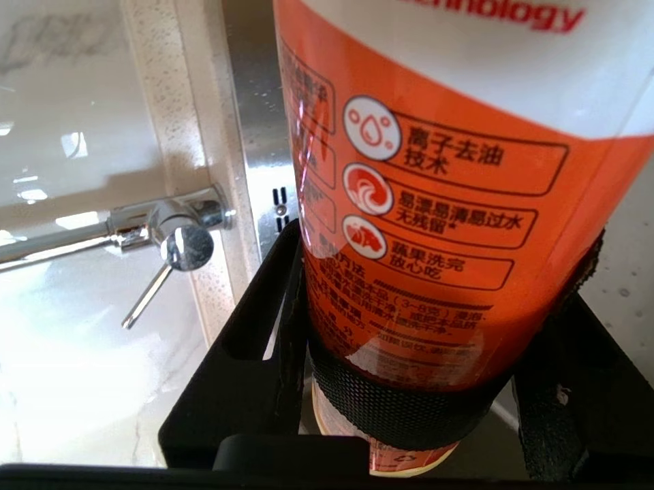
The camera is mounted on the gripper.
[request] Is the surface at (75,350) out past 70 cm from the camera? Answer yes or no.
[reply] no
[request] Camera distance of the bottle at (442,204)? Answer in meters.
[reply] Depth: 0.049 m.
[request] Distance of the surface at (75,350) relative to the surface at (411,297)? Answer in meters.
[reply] I'd say 0.528 m.
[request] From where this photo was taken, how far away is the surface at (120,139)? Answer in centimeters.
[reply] 44.2 cm, roughly.
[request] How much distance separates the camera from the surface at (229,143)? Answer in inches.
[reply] Estimated at 16.4 in.
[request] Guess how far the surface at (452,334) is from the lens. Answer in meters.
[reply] Maybe 0.063 m.
